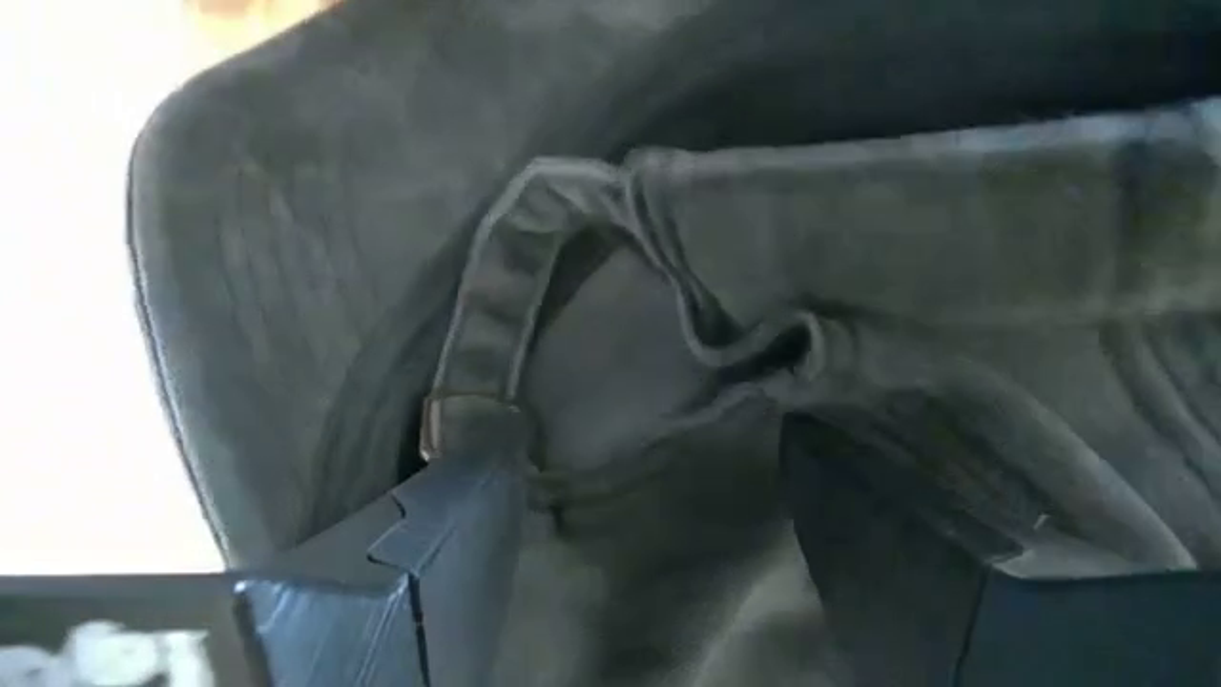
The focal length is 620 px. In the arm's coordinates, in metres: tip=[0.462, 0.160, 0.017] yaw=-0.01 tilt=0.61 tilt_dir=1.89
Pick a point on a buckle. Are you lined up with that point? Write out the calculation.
Buckle: at (464, 413)
Spot straight below the gripper: (668, 450)
Offset right in the picture ≈ -0.038 m
Offset up in the picture ≈ 0.008 m
Picture right, in the arm's axes = (cos(yaw), sin(yaw)) = (cos(-0.01), sin(-0.01)) = (1.000, -0.010)
Picture up, in the arm's axes = (-sin(yaw), cos(yaw)) = (0.010, 1.000)
Move = offset right × picture right + offset up × picture up = -0.038 × (1.000, -0.010) + 0.008 × (0.010, 1.000) = (-0.038, 0.008) m
Target = tip + move = (0.462, 0.160) + (-0.038, 0.008) = (0.424, 0.168) m
Length of the move = √((-0.038)² + 0.008²) = 0.039 m
Lined up (within 0.02 m)? 0.039 ≥ 0.02, so no
